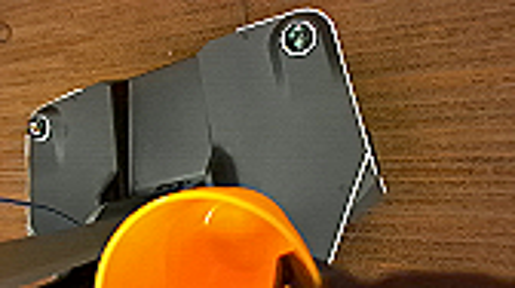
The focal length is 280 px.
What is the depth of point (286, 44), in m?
0.43
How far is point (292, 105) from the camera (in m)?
0.42
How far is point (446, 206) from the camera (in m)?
0.56
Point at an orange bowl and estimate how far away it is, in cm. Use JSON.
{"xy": [206, 240], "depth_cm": 16.3}
